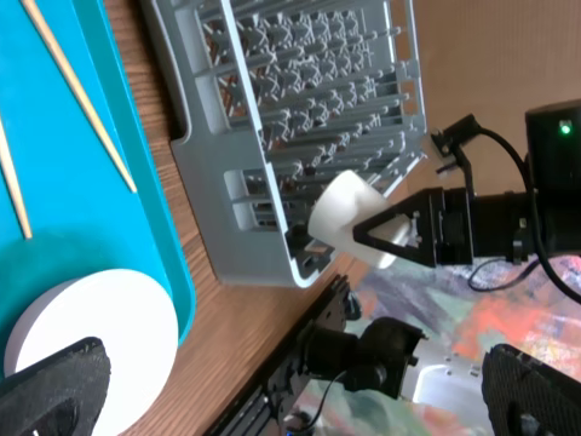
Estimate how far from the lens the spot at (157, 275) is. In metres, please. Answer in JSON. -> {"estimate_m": 0.370}
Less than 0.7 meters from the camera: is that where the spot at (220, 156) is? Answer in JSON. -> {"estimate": true}
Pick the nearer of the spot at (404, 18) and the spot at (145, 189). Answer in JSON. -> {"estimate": "spot at (145, 189)"}
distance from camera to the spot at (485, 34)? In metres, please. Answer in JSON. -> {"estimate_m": 0.749}
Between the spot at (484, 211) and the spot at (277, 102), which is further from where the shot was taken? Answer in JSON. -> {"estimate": "spot at (277, 102)"}
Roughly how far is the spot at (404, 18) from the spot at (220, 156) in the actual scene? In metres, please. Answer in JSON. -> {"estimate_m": 0.514}
